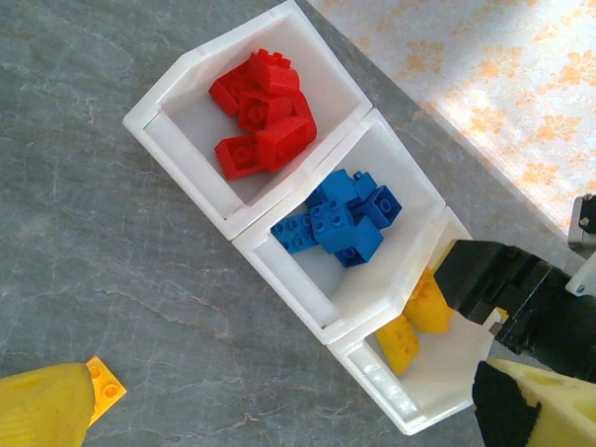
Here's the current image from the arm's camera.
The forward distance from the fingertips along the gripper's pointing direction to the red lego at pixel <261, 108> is 11.1 inches.
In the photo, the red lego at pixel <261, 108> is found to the left of the gripper.
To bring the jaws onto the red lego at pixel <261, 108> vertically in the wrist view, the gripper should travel 1.1 inches up.
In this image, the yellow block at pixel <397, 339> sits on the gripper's right.
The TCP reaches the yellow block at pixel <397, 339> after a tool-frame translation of 4.6 inches right, 7.4 inches down and 9.3 inches forward.
